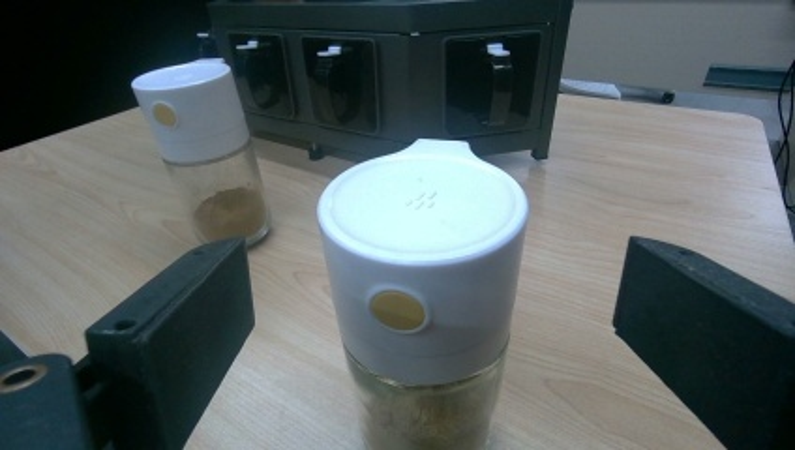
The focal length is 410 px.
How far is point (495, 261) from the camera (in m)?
0.101
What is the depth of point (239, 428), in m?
0.200
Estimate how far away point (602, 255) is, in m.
0.292
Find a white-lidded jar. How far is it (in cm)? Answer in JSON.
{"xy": [186, 92], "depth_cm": 24.1}
